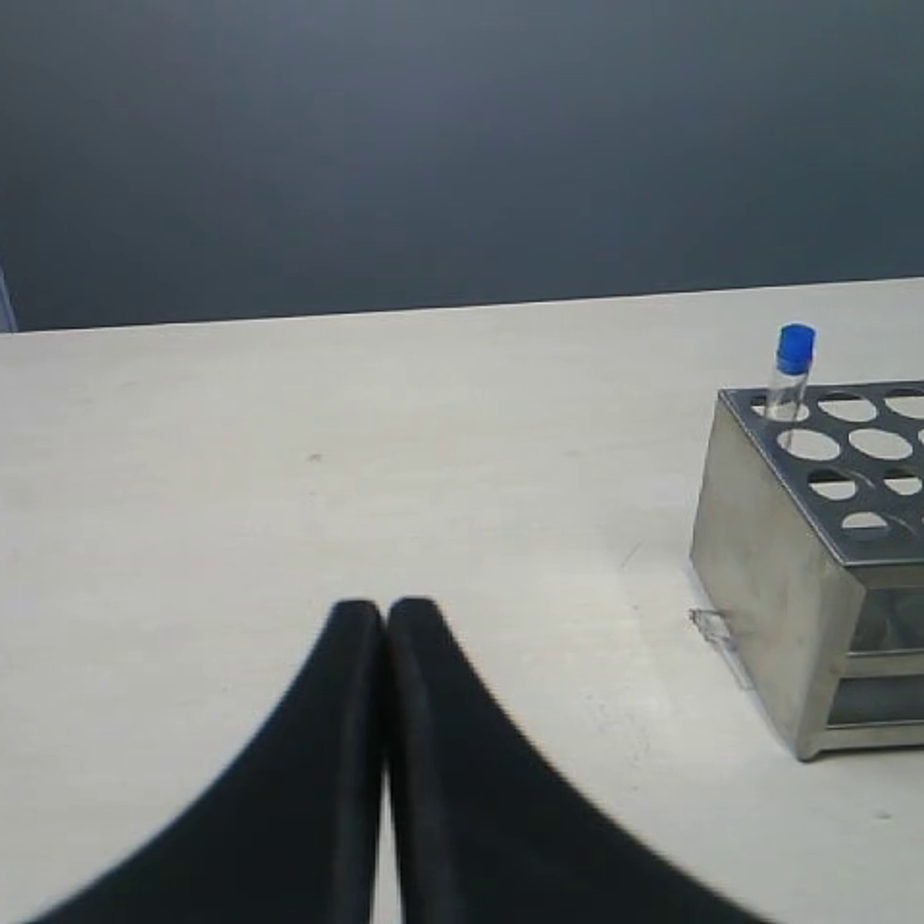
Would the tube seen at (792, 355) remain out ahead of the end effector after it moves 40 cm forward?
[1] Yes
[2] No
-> 2
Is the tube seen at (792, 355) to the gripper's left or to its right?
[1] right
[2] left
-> 1
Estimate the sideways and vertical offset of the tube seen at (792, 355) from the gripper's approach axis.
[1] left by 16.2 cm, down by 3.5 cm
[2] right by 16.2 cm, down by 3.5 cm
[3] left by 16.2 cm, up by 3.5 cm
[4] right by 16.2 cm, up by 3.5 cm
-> 2
